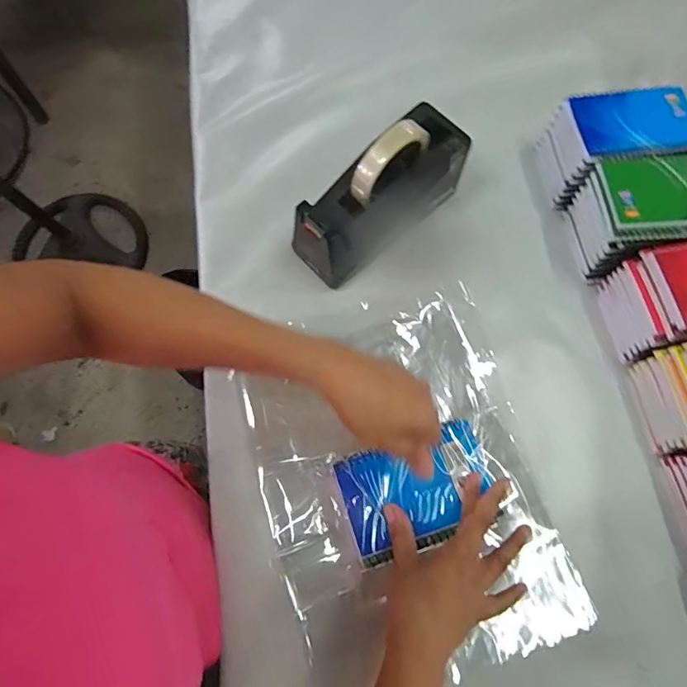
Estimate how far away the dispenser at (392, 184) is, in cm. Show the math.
Edge pixels: (303, 262), (459, 128)
True size ≈ 21.6 cm
Size in the image = √((459 − 303)² + (262 − 128)²) = 206 px
Focal length ≈ 480 px
Depth = focal length × true size ÷ size in the image = 480 × 21.6 ÷ 206 = 50.3 cm
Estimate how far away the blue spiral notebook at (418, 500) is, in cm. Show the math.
Edge pixels: (347, 517), (488, 467)
True size ≈ 13.2 cm
Size in the image = √((488 − 347)² + (517 − 467)²) = 150 px
Depth = focal length × true size ÷ size in the image = 480 × 13.2 ÷ 150 = 42.2 cm
